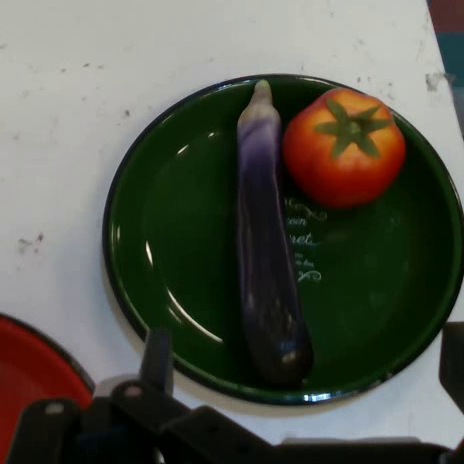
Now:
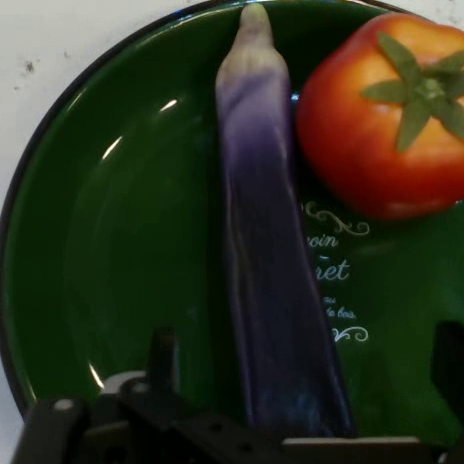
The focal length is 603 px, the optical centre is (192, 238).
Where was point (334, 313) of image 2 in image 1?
[301, 263]
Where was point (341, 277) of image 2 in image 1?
[307, 242]
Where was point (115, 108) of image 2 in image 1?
[177, 136]
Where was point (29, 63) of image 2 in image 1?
[127, 111]
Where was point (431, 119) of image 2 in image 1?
[351, 143]
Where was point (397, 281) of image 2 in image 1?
[341, 246]
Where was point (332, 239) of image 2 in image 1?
[303, 220]
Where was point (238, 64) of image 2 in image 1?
[251, 113]
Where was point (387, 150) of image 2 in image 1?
[327, 160]
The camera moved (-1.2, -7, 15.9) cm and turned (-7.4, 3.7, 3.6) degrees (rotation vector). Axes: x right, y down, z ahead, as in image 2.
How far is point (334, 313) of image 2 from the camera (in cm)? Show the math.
Same point in image 1: (301, 263)
Lens distortion: small
With the camera's turn undone = (301, 263) rotated by (7.4, -3.7, -3.6) degrees = (260, 179)
Shift in y = 179 - 313 = -134 px
Pixels from centre = 179 - 238 = -59 px
Depth = (focal length * move down - pixels from centre * move ahead) / shift = (603 * (-7) - (-59) * 15.9) / (-134) = (-4221 - (-938.1)) / (-134) = -3282.9 / (-134) = 24.5 cm
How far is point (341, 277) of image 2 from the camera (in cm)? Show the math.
Same point in image 1: (307, 242)
Lens distortion: small
With the camera's turn undone = (307, 242) rotated by (7.4, -3.7, -3.6) degrees = (265, 158)
Shift in y = 158 - 277 = -119 px
Pixels from centre = 158 - 238 = -80 px
Depth = (focal length * move down - pixels from centre * move ahead) / shift = (603 * (-7) - (-80) * 15.9) / (-119) = (-4221 - (-1272)) / (-119) = -2949 / (-119) = 24.8 cm
